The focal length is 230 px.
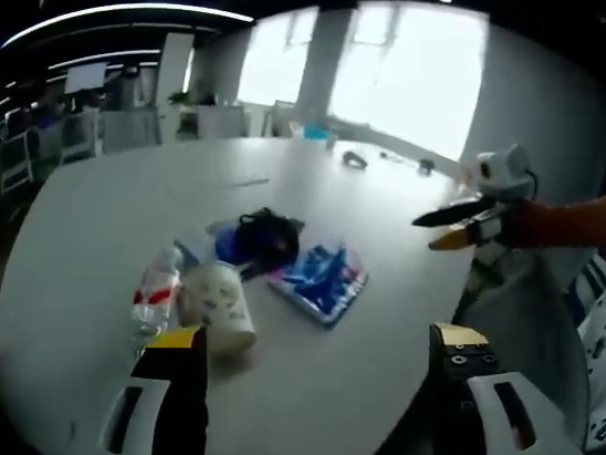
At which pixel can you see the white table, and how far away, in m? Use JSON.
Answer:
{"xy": [400, 291], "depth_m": 0.351}

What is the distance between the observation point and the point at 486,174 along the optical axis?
0.831 feet

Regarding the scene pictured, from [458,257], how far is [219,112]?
172.0 cm

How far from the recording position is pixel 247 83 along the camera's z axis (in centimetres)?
381.7

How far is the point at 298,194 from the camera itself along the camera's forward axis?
62.8cm

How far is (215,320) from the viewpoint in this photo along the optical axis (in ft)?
0.629

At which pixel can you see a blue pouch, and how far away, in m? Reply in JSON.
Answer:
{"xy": [229, 245], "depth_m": 0.359}

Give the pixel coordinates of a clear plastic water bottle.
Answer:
(154, 293)

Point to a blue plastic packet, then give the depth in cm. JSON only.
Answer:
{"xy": [319, 278], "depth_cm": 31.1}

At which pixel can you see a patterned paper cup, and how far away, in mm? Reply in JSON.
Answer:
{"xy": [218, 307], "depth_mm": 201}

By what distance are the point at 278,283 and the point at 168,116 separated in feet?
10.407

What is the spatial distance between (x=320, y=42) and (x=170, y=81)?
12.405 ft

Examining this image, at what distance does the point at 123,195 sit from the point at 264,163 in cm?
50.7

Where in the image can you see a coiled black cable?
(264,231)

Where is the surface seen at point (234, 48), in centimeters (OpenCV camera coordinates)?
(-148.3, -381.3, 378.0)

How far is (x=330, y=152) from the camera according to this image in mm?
1229

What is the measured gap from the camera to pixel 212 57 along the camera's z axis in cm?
438.5

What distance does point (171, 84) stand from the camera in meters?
4.158

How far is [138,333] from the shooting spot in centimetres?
20.1

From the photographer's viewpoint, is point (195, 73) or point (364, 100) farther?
point (195, 73)

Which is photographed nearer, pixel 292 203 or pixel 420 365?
pixel 420 365

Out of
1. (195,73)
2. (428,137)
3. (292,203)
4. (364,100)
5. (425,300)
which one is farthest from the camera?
(195,73)

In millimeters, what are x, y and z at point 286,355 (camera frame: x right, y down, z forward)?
(-18, 139, 228)
